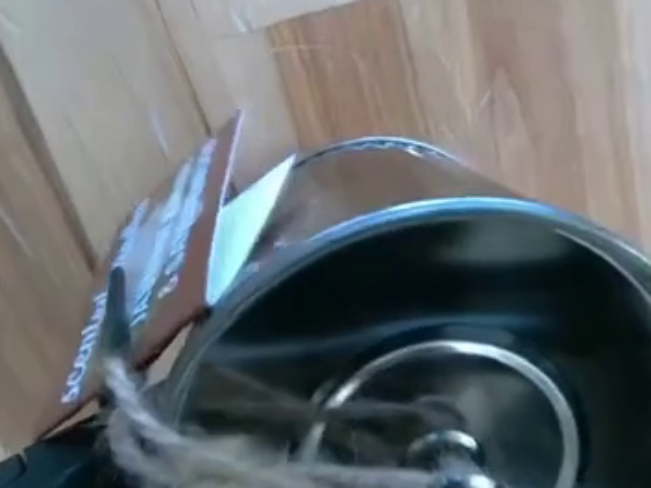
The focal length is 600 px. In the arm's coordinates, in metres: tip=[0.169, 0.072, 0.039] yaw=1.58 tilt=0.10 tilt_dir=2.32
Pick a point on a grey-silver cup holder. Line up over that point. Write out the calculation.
Grey-silver cup holder: pixel (444, 444)
Going straight down, the gripper lands at: (431, 396)
Offset right in the image ≈ -0.005 m (as if seen from straight overhead; perspective puts the point's pixel right of the landing spot)
Offset up in the image ≈ 0.011 m (as if seen from straight overhead; perspective puts the point's pixel below the landing spot)
Image right, in the arm's axes = (cos(yaw), sin(yaw)) = (cos(1.58), sin(1.58)) = (-0.009, 1.000)
Image up, in the arm's axes = (-sin(yaw), cos(yaw)) = (-1.000, -0.009)
Move = offset right × image right + offset up × image up = -0.005 × (-0.009, 1.000) + 0.011 × (-1.000, -0.009) = (-0.011, -0.005) m
Target = tip + move = (0.169, 0.072) + (-0.011, -0.005) = (0.158, 0.067) m
Distance to move = √((-0.011)² + (-0.005)²) = 0.012 m
Lined up to begin with (within 0.02 m)? 0.012 < 0.02, so yes
